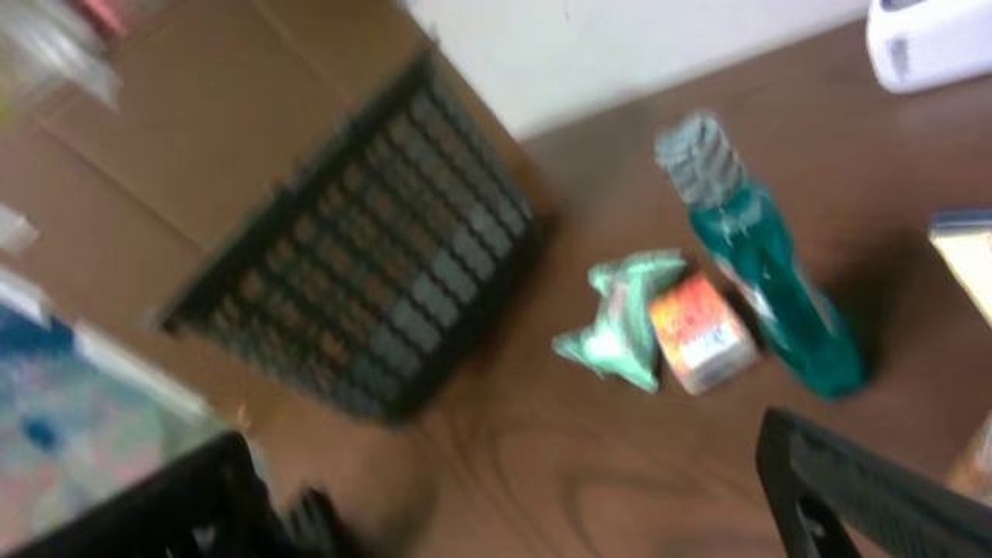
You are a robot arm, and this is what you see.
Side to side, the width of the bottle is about 33 millimeters.
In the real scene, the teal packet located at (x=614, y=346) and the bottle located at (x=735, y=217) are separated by 170 millimeters, point to point.
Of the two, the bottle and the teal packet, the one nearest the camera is the bottle.
